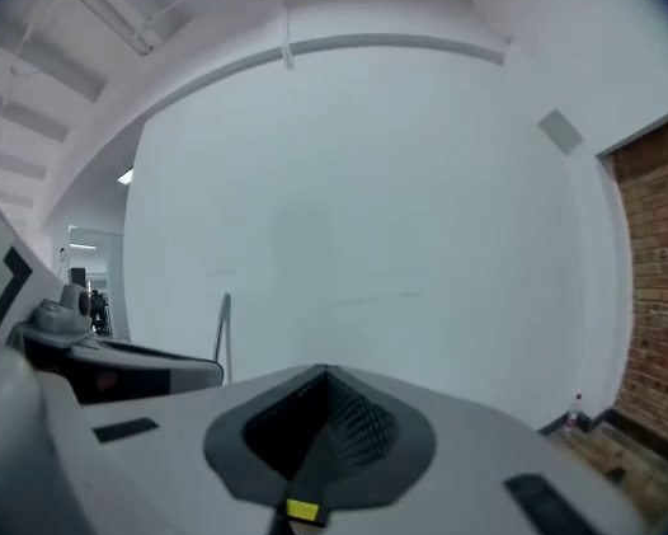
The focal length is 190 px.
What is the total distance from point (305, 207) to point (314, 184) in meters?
0.09

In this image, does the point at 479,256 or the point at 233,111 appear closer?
the point at 479,256

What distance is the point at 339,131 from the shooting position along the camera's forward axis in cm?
64.0

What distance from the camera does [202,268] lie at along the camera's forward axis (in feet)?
2.27

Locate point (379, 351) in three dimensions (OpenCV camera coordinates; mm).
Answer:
(149, 275, 593)

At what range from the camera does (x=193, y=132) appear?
0.73 meters

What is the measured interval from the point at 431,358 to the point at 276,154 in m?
0.94

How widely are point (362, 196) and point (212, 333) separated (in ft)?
2.55

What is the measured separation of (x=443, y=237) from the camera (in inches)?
23.15

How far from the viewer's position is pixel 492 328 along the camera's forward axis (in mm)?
554

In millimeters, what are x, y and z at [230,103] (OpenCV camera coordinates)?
(-515, -826, 714)

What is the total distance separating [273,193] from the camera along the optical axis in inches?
25.96

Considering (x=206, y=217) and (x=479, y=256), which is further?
(x=206, y=217)

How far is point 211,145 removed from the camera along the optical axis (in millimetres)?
712

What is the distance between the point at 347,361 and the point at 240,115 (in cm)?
113.9

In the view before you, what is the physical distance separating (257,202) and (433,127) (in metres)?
0.74

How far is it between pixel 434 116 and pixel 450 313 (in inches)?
29.87

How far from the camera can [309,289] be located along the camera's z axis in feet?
2.06

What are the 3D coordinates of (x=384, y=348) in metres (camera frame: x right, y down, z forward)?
(0.165, 0.266, 0.592)

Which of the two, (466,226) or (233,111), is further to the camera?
(233,111)

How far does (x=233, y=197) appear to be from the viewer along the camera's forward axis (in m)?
0.68
